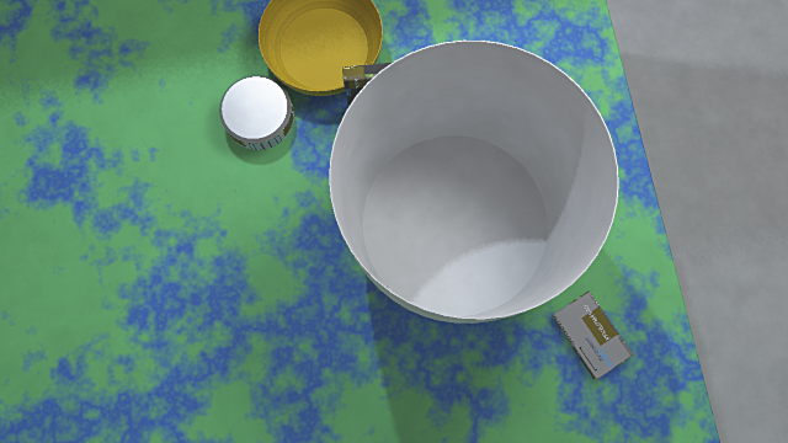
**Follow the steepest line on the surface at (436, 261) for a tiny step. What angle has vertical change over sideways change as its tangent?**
0 deg

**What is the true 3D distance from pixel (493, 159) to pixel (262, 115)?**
27.8 centimetres

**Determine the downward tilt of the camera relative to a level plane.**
78 deg

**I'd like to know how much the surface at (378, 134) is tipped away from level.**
85 deg

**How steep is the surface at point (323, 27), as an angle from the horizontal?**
0 deg

